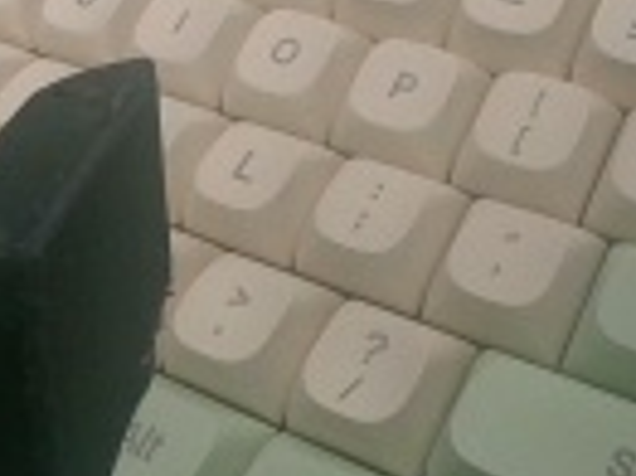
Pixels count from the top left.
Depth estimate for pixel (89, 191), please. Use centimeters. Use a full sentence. The distance between the lens and pixel (89, 191) is 7.9 cm.
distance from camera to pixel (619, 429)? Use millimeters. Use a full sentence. The camera is separated from pixel (619, 429) by 114 mm.
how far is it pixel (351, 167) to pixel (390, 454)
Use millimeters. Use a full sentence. The distance of pixel (351, 167) from pixel (390, 454) is about 38 mm.
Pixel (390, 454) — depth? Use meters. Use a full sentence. Relative to the camera, pixel (390, 454) sits at a depth of 0.122 m.
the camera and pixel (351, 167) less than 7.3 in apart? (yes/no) yes
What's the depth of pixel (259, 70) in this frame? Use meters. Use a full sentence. From the viewpoint of this photo, pixel (259, 70) is 0.150 m away.
